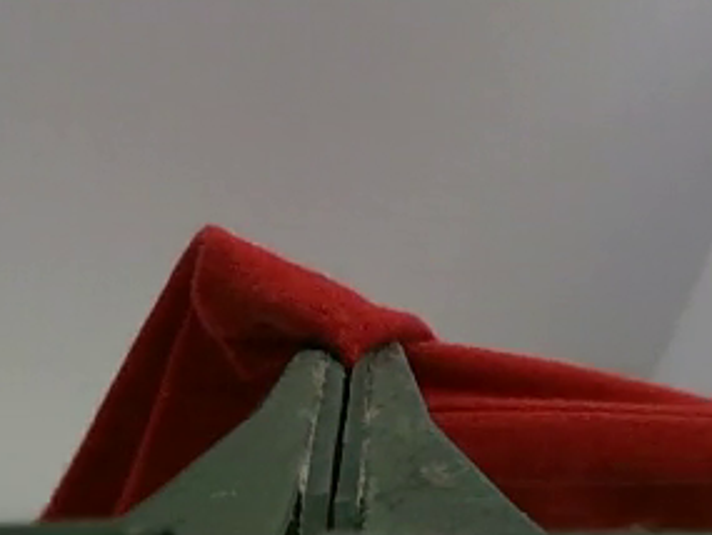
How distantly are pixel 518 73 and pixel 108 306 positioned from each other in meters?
0.436

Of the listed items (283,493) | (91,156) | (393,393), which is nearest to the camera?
(283,493)

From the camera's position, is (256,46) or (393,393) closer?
(393,393)

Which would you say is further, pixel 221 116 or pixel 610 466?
pixel 221 116

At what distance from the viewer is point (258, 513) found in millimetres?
79

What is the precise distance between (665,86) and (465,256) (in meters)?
0.272

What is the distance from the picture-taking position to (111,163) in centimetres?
81.6

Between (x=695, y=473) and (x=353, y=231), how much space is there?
2.619 feet

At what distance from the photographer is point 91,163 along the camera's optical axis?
0.810 metres

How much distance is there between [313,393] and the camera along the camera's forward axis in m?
0.112

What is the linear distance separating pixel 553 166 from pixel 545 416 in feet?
2.858

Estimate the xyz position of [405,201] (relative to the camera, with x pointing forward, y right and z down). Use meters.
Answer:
(0.947, 0.049, -0.065)

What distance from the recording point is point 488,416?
147 mm

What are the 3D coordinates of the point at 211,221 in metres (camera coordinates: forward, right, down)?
(0.880, -0.129, -0.042)

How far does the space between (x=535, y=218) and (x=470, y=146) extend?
0.418 ft

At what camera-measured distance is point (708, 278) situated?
115.4 cm

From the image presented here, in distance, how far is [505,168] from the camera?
0.972 metres

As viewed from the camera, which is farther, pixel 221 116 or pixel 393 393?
pixel 221 116

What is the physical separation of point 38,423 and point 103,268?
17.1cm

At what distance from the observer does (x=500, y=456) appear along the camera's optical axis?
0.476ft

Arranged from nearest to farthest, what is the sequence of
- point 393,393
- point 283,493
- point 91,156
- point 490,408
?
point 283,493 < point 393,393 < point 490,408 < point 91,156

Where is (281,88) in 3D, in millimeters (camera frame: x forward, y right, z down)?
(838, -64, -154)

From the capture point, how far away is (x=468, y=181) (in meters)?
0.962
